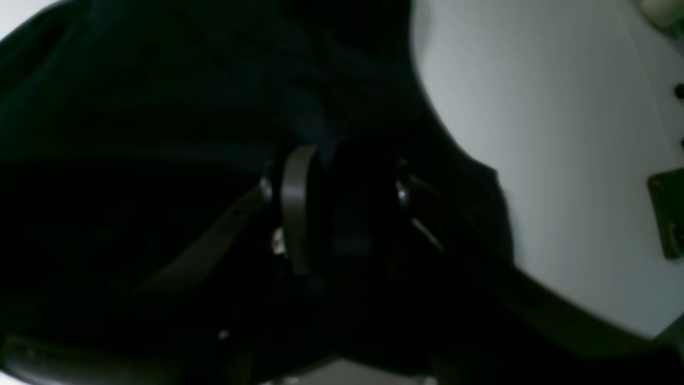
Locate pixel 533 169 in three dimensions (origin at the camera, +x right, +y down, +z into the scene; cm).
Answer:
(15.4, -1.9, 23.5)

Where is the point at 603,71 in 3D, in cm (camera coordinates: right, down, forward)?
(24.6, -11.4, 27.3)

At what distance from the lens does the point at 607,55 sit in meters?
0.28

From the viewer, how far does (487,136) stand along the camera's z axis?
22.6 centimetres

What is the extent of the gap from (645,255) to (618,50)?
198mm

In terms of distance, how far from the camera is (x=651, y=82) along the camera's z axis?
28.9cm

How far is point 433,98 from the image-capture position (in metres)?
0.21

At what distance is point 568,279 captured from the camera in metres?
0.23

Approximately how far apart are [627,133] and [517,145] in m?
0.14

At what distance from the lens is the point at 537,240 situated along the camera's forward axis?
227mm

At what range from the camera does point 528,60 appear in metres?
0.25

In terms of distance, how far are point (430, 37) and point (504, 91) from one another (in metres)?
0.08

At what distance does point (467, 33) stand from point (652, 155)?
0.22m

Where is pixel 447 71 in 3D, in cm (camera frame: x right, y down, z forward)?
(8.0, -9.2, 22.2)

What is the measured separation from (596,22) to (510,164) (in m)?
0.19

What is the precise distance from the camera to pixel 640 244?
0.26m

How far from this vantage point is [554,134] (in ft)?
0.81

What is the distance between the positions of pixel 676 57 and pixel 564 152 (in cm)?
21.1
